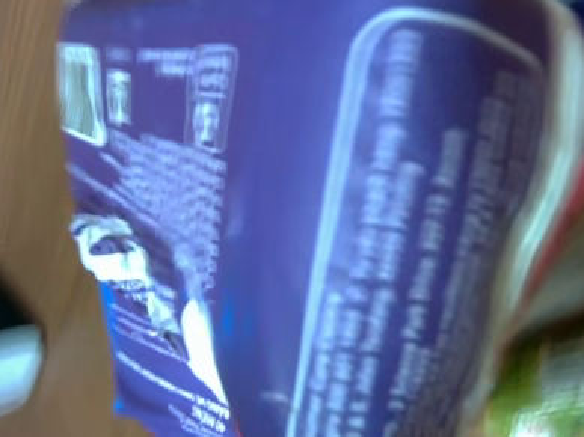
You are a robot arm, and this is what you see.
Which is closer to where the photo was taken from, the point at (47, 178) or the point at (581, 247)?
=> the point at (581, 247)
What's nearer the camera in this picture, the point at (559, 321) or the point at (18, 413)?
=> the point at (559, 321)
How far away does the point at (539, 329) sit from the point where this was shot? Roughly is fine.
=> 7 inches
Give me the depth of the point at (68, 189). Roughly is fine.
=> 14 inches
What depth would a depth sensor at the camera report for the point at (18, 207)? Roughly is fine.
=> 15 inches
